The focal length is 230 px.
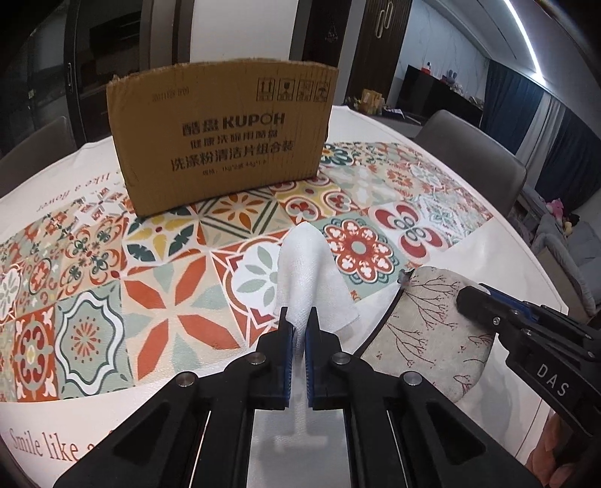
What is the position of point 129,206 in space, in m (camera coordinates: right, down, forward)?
(-0.209, -0.061, 0.226)

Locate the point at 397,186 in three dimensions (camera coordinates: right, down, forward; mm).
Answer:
(160, -111, 333)

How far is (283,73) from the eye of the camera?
0.17 metres

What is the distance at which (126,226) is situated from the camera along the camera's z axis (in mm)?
205

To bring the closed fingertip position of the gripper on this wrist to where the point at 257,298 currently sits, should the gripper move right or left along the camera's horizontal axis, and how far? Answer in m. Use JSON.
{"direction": "left", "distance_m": 0.031}

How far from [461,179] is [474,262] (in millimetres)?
287

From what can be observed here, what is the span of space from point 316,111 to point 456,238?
0.25 metres

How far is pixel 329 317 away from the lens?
0.462ft

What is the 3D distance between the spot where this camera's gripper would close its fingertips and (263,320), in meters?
0.05

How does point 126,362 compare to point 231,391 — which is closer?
point 231,391

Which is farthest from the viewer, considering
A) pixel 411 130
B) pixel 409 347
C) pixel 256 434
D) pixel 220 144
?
pixel 411 130

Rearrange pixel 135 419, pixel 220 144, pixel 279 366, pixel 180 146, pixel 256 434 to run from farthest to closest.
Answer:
pixel 220 144 > pixel 180 146 > pixel 256 434 > pixel 279 366 > pixel 135 419

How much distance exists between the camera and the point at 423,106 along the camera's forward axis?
2422 millimetres

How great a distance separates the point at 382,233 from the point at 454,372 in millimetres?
173

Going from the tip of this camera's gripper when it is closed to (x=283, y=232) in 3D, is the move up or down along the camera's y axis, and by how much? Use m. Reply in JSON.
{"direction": "up", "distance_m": 0.058}

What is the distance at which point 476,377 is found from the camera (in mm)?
98

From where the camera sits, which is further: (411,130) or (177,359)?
(411,130)

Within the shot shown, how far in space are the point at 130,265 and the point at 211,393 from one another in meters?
0.18

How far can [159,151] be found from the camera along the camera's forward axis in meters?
0.17

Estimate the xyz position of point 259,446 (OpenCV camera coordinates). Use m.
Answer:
(-0.024, 0.120, 0.106)

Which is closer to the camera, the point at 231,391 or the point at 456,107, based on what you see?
the point at 231,391

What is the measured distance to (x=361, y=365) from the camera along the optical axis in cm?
7.2

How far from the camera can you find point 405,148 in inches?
18.61

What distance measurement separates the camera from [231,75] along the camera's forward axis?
149 millimetres

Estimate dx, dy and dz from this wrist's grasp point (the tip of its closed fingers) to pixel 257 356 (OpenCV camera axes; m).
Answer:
(-0.015, 0.002, -0.053)

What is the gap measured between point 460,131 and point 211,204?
708 millimetres

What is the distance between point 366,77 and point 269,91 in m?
2.74
